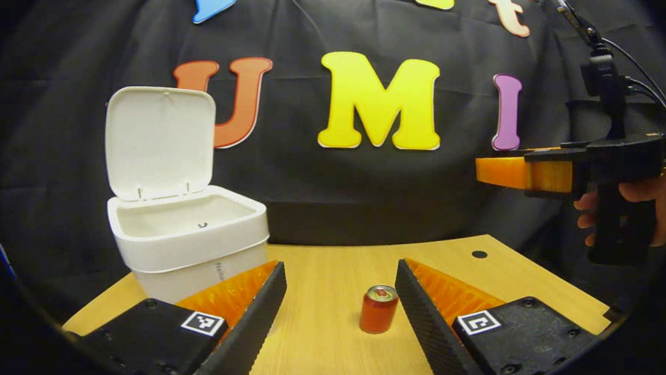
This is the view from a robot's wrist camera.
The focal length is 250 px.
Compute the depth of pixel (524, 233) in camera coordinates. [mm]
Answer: The depth of pixel (524, 233) is 783 mm.
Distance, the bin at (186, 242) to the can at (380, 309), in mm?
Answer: The vector from the bin at (186, 242) to the can at (380, 309) has a length of 318 mm.
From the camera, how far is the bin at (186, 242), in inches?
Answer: Measured from the camera, the bin at (186, 242) is 8.5 in away.
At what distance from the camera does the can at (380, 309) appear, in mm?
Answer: Relative to the camera, the can at (380, 309) sits at a depth of 355 mm.
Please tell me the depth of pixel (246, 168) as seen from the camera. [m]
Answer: The distance from the camera to pixel (246, 168) is 0.641 m.
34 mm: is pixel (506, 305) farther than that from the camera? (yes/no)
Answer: Yes
